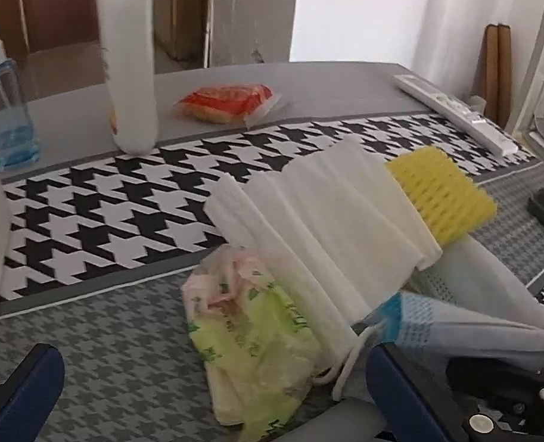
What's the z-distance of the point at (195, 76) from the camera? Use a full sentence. Along the camera's viewing axis, the point at (195, 76) is 39.8 centimeters out.
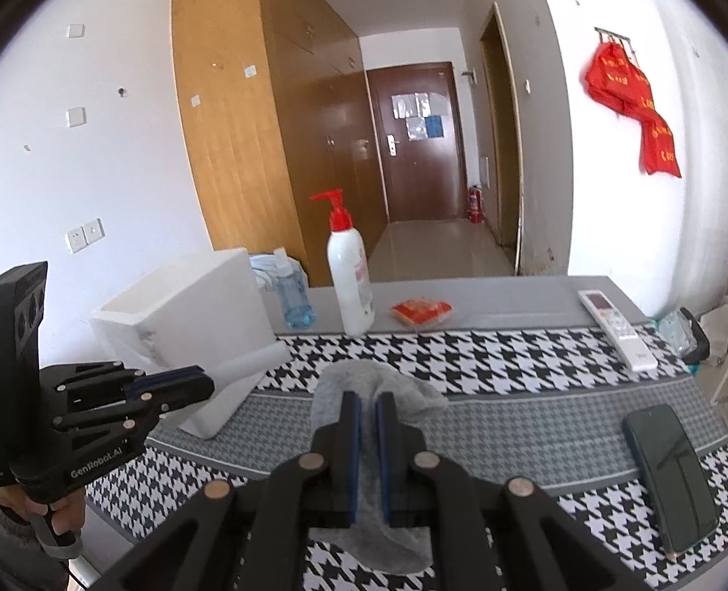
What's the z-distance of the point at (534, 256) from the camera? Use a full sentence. Along the camera's viewing axis, the point at (534, 256) is 167.1 centimeters out.
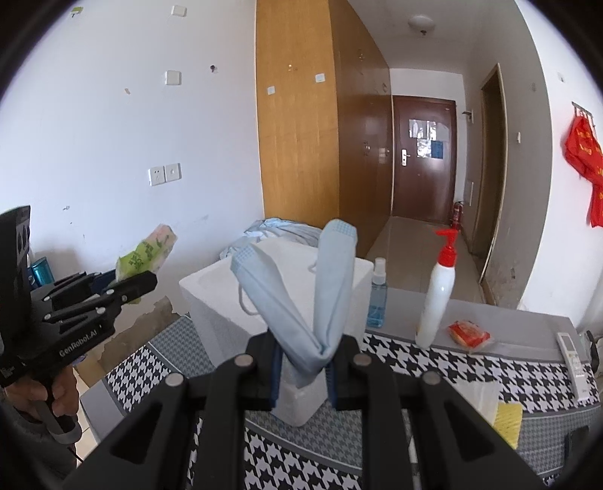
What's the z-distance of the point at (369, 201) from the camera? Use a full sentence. Along the camera's viewing axis, the point at (369, 201) is 209.1 centimeters out.
